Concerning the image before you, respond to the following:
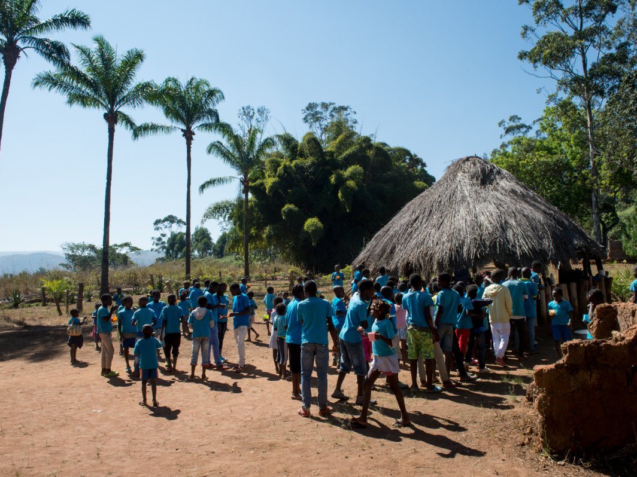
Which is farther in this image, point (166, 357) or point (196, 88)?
point (196, 88)

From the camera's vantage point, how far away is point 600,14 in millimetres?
25015

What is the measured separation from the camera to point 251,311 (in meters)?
10.8

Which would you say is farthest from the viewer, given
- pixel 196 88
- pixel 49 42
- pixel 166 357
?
pixel 196 88

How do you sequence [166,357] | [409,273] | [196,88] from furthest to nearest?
[196,88]
[409,273]
[166,357]

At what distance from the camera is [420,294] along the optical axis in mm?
6831

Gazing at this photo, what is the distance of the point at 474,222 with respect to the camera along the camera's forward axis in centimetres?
1133

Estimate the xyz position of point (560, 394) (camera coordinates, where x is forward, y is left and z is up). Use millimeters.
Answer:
(4763, -2409, -1560)

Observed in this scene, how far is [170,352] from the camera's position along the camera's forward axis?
978 cm

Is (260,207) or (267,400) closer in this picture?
(267,400)

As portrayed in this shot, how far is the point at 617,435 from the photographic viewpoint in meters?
4.75

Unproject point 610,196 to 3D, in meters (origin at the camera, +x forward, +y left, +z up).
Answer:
(30.90, -18.93, 2.74)

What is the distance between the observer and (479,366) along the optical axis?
8303 mm

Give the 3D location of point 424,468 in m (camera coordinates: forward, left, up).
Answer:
(4.71, -1.04, -2.26)

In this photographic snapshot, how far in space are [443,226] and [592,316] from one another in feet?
19.9

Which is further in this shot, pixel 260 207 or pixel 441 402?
pixel 260 207

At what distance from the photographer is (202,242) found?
65601 mm

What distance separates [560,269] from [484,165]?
3.45 metres

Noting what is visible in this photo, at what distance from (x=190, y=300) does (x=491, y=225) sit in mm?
7443

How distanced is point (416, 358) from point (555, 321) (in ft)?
8.38

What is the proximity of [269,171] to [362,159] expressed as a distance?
20.5ft

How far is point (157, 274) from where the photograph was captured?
29.0m

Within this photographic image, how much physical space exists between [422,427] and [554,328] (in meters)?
3.51
